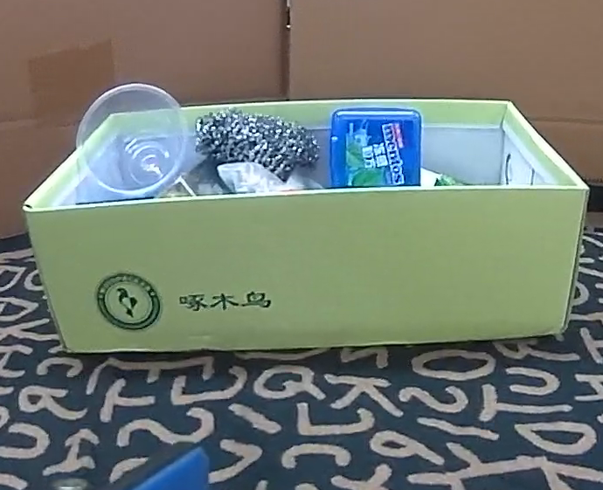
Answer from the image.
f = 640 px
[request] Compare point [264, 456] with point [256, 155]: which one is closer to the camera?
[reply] point [264, 456]
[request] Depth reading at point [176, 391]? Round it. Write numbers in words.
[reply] thirty-three centimetres
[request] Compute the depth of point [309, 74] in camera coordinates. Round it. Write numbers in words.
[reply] forty-seven centimetres
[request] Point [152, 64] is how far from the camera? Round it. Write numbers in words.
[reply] forty-six centimetres
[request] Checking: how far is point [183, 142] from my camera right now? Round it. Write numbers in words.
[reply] forty-five centimetres
